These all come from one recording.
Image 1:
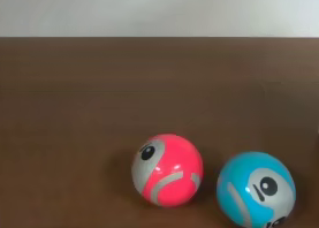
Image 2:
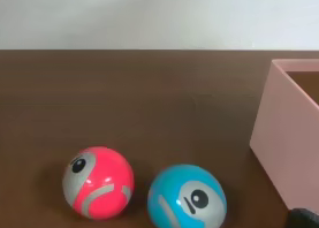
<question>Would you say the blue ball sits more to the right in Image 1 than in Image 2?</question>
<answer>Yes</answer>
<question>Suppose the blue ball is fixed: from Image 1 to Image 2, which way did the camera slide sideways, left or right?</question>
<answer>Right</answer>
